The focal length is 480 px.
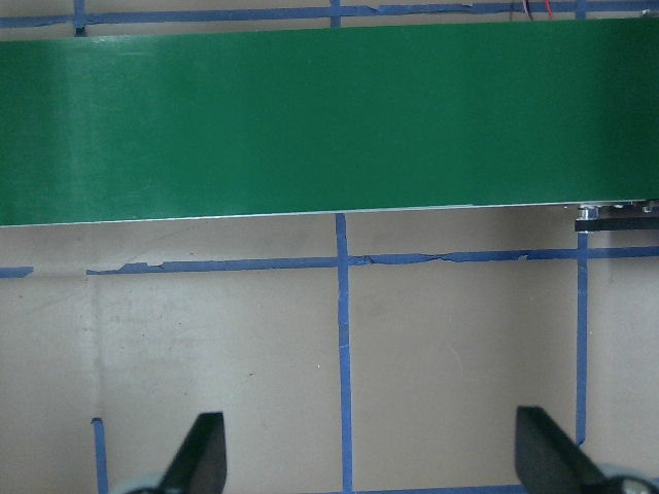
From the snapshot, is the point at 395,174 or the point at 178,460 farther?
the point at 395,174

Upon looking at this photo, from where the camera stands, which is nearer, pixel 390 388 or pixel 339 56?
pixel 339 56

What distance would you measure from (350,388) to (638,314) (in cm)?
30.1

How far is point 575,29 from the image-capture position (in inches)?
15.38

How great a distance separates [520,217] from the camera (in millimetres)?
473

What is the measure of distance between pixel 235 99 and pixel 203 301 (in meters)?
0.199

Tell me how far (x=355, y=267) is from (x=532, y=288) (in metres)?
0.179

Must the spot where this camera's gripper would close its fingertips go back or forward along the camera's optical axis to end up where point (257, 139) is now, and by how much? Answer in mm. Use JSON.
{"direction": "forward", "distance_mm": 233}

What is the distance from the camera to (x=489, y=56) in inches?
15.40

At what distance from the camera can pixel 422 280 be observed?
47.6cm

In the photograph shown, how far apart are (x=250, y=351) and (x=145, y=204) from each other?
17.9cm

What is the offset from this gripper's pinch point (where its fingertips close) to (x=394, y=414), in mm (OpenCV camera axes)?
(52, 112, 326)

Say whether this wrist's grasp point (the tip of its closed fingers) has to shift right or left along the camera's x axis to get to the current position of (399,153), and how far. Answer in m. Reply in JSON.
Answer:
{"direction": "right", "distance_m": 0.044}

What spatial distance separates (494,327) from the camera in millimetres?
481

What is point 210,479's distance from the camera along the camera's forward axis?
0.129 meters

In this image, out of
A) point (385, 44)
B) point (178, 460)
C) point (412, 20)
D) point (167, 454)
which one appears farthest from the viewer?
point (167, 454)

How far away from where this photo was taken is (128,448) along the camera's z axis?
485 millimetres

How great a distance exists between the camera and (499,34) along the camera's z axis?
0.390 meters

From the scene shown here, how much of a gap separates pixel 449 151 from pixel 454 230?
10.3 centimetres

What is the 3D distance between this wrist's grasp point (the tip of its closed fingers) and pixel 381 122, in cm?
28.4

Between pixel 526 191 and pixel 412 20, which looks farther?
pixel 412 20

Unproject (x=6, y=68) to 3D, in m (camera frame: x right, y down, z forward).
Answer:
(-0.264, -0.145, 0.386)

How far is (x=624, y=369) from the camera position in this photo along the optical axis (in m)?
0.487

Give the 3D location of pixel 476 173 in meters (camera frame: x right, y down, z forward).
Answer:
(0.119, -0.061, 0.395)

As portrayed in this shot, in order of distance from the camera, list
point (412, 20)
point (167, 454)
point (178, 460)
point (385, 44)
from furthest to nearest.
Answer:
1. point (167, 454)
2. point (412, 20)
3. point (385, 44)
4. point (178, 460)

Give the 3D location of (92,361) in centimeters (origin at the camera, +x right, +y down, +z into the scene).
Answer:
(-23.9, 11.5, 47.8)

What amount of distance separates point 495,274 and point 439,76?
0.662ft
